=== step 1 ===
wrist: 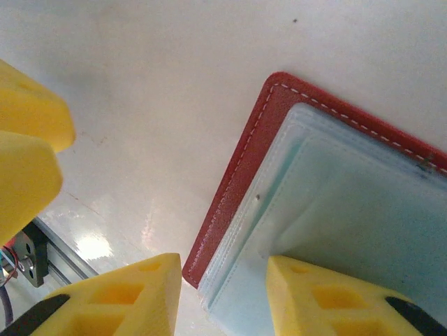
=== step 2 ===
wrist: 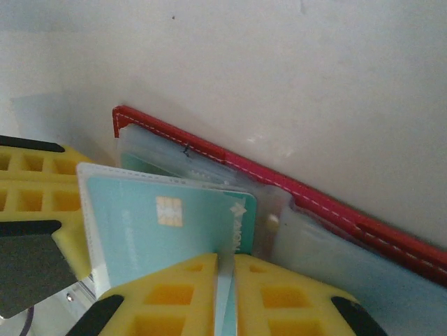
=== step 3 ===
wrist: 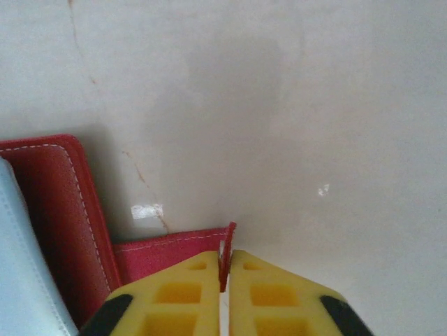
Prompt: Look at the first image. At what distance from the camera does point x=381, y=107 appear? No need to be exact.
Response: about 7 cm

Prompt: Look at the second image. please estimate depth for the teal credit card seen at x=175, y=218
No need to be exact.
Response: about 9 cm

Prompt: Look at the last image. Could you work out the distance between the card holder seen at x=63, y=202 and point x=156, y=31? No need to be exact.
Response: about 6 cm

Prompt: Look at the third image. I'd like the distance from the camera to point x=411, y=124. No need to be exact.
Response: about 9 cm

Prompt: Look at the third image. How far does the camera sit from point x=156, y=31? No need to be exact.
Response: about 8 cm

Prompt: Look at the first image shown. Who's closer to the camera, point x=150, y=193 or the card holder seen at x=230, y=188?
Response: the card holder seen at x=230, y=188

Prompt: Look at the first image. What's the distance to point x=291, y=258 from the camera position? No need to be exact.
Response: about 9 cm

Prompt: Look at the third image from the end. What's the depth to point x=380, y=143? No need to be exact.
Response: about 7 cm

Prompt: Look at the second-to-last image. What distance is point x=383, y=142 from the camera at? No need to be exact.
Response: about 6 cm

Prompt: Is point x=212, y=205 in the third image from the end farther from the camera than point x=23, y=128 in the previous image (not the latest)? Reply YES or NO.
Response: NO

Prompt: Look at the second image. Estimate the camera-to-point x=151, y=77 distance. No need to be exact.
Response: about 10 cm

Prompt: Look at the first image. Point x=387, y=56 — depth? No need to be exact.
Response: about 7 cm

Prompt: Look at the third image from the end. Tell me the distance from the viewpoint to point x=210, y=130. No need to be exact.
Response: about 10 cm

